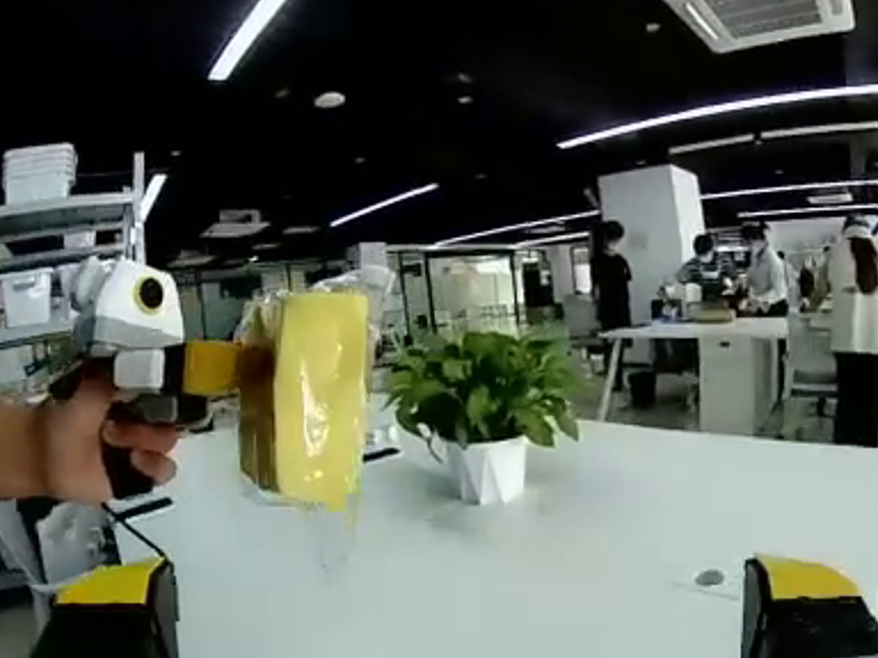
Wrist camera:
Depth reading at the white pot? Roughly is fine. 85 centimetres.
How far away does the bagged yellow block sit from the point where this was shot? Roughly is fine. 18 centimetres.
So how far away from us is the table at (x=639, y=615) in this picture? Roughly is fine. 50 centimetres.
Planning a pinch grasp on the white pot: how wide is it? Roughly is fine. 13 centimetres.
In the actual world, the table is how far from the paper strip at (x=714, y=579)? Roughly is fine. 13 centimetres.
